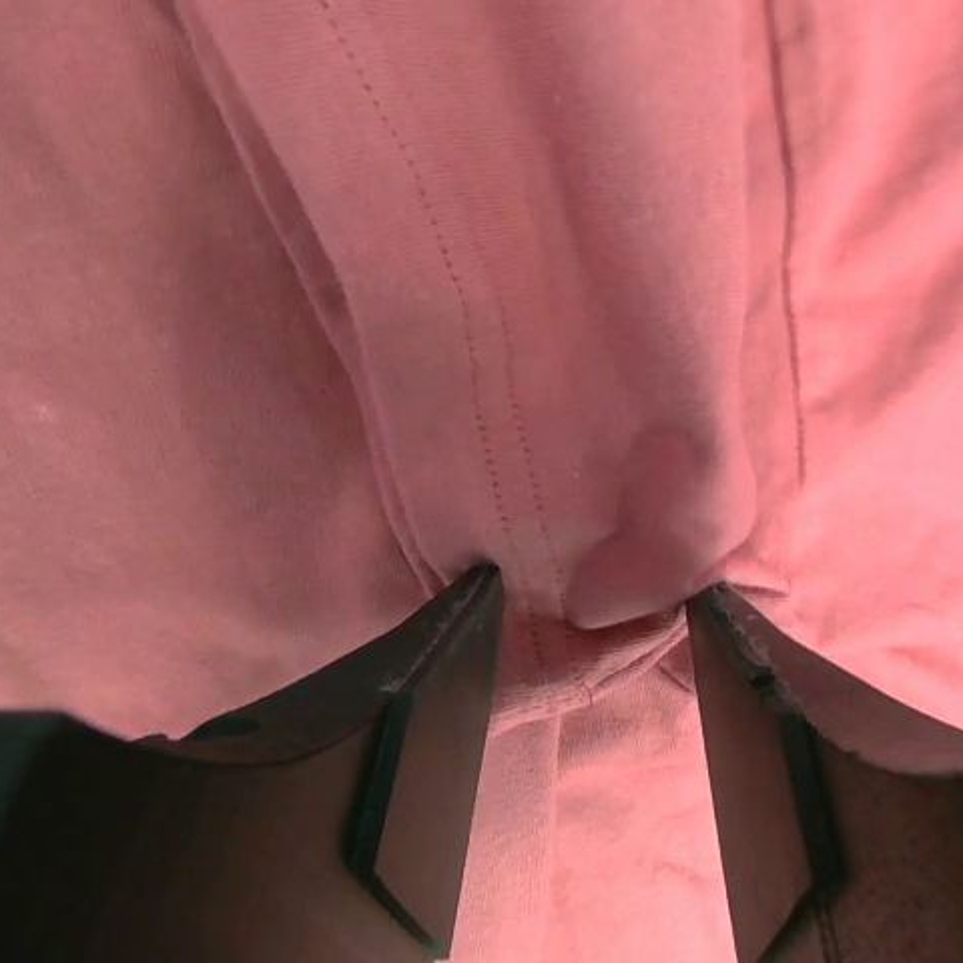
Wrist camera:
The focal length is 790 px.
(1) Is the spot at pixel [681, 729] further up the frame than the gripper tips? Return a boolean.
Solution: False.
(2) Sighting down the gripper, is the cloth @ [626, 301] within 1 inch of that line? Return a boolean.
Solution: False
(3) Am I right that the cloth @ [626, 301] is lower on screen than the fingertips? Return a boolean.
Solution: False.
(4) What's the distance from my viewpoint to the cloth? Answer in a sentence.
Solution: I'd say 5.3 inches.
